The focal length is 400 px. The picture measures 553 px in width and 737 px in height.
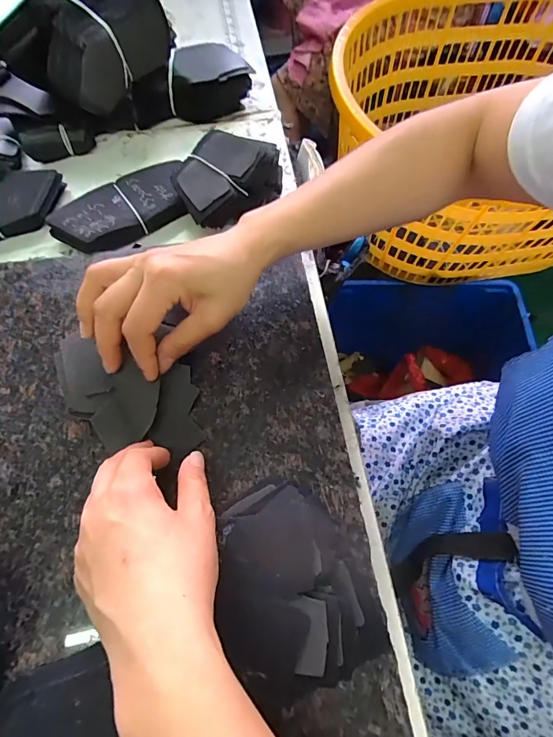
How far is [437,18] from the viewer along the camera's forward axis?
831 mm

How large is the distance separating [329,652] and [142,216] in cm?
41.4

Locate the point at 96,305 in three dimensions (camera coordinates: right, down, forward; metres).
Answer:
(-0.127, -0.045, 0.285)

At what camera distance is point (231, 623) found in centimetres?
23.6

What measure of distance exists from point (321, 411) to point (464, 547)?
225 mm

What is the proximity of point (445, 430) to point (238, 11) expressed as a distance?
2.298 feet

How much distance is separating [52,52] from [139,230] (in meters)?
0.21

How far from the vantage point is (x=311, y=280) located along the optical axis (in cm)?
41.7

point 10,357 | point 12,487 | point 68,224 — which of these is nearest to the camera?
point 12,487

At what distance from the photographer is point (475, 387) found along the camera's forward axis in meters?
0.47

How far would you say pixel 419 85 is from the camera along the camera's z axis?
2.742ft

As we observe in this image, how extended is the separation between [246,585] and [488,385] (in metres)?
0.36

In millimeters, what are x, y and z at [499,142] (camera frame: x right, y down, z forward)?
(170, -173, 307)

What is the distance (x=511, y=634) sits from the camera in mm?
331

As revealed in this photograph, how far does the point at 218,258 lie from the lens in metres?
0.30

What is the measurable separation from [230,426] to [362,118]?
46.6 cm

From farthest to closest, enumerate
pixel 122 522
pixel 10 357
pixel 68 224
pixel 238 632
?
pixel 68 224 → pixel 10 357 → pixel 238 632 → pixel 122 522

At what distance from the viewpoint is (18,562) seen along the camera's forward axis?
289 millimetres

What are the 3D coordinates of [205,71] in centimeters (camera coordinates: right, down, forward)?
(-8.9, -37.0, 50.0)

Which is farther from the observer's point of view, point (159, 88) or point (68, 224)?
point (159, 88)

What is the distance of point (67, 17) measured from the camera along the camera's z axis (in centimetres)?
41.3

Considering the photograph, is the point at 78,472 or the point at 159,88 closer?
the point at 78,472

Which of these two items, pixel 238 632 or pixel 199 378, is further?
pixel 199 378
